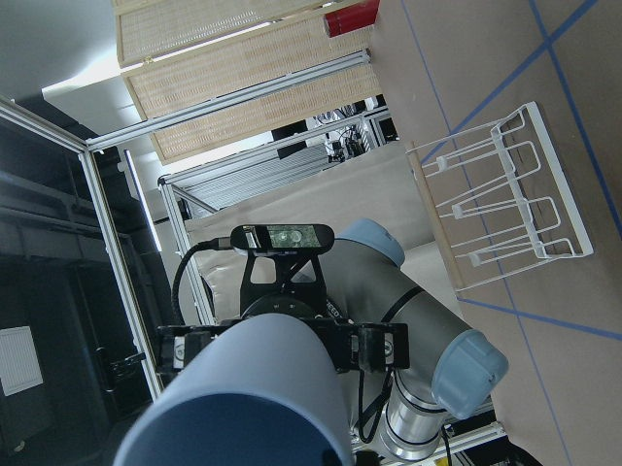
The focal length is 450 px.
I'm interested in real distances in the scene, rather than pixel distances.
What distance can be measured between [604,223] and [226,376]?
0.588 metres

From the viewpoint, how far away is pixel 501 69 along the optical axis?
687 mm

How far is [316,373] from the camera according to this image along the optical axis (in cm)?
15.9

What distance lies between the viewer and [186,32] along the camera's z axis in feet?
5.876

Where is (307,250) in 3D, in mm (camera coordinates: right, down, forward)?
(-3, 17, 379)

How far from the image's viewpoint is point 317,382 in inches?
6.00

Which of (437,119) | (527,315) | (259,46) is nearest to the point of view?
(527,315)

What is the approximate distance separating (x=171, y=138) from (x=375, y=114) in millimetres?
890

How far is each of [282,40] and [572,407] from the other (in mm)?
1586

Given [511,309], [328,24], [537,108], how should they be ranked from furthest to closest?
[328,24]
[511,309]
[537,108]

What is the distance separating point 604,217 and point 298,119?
149.3cm

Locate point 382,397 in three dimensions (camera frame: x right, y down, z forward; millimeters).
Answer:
(87, 204, 548)

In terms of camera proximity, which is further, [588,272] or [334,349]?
[588,272]

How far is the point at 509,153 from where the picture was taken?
74.3 cm

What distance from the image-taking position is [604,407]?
27.86 inches

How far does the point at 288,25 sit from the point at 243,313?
1.683 m

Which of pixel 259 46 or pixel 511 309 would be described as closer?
pixel 511 309

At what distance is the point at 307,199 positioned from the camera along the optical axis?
1.969m

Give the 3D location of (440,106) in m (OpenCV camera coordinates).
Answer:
(0.280, -0.271, 0.968)

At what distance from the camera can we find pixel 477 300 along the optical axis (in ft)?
3.747

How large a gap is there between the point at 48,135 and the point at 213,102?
475 mm

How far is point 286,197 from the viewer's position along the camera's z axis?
1.977 meters

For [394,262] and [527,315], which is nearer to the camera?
[394,262]
